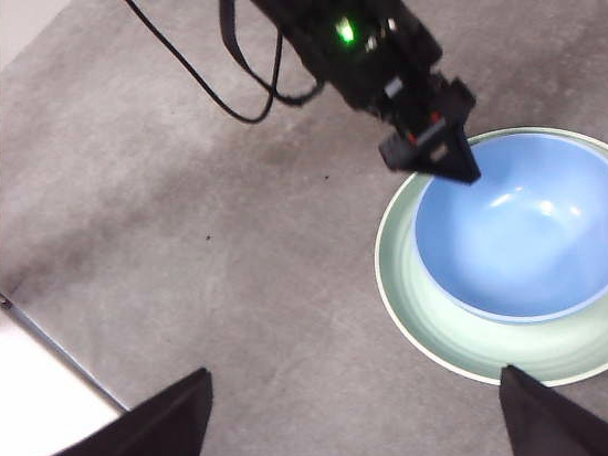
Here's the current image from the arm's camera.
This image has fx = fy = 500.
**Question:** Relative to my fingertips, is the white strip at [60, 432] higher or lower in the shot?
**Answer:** The white strip at [60, 432] is lower in the shot.

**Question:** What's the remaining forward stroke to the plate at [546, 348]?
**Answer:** 18.4 cm in the pointing direction.

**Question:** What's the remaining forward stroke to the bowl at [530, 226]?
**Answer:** 25.6 cm in the pointing direction.

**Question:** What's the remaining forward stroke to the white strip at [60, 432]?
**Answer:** 22.8 cm in the pointing direction.

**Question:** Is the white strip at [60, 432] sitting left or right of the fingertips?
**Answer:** Should be left.

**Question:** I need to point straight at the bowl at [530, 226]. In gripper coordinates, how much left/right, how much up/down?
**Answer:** The sideways and vertical offset from the gripper's axis to the bowl at [530, 226] is 13.1 cm to the right and 3.8 cm down.

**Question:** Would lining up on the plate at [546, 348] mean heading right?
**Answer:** Yes.

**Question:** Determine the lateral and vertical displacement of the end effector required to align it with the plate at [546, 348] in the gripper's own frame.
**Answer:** It's 12.6 cm to the right and 10.0 cm down in the gripper's frame.

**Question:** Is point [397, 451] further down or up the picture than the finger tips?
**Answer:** Point [397, 451] is further down in the picture.

